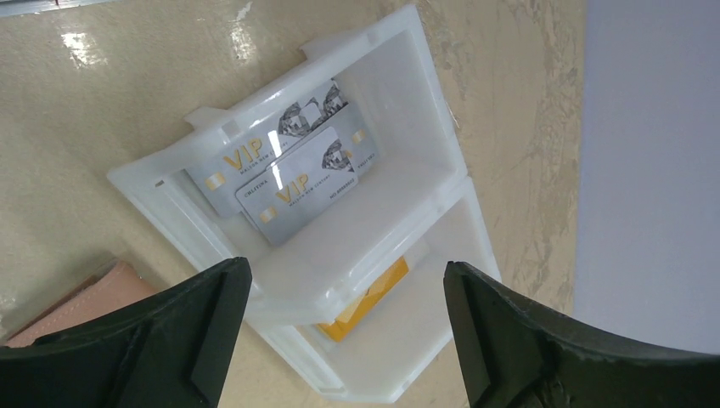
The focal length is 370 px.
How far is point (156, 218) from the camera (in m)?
0.19
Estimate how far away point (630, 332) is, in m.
0.58
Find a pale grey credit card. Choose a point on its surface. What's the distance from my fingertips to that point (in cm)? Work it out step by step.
Where the fingertips would meet: at (346, 266), depth ≈ 14.8 cm
Pale grey credit card: at (311, 178), depth ≈ 27.4 cm
Ahead = object depth - fingertip depth = 27.4 - 14.8 = 12.6 cm
Right of the fingertips ≈ -3.2 cm
Down from the fingertips ≈ -4.5 cm
Total distance = sqrt(ahead^2 + right^2 + down^2) = sqrt(12.6^2 + (-3.2)^2 + (-4.5)^2) = 13.8 cm
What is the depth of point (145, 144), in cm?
21.4
